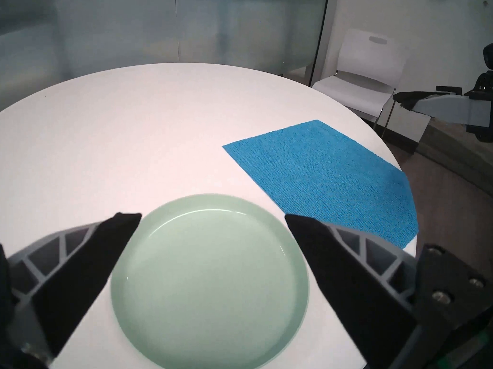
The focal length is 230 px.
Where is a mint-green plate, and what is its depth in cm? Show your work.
Position in the image: (209, 279)
Endpoints: (165, 368), (259, 206)
Size in the image = √((259 − 165)² + (368 − 206)²) = 187 px
True size ≈ 18.5 cm
Depth = focal length × true size / size in the image = 230 × 18.5 / 187 = 22.8 cm
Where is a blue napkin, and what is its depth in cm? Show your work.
Position in the image: (313, 170)
Endpoints: (250, 137), (417, 231)
Size in the image = √((417 − 250)² + (231 − 137)²) = 192 px
True size ≈ 28.5 cm
Depth = focal length × true size / size in the image = 230 × 28.5 / 192 = 34.1 cm
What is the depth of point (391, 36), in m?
1.377
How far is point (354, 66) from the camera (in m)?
1.546
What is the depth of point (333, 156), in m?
0.380
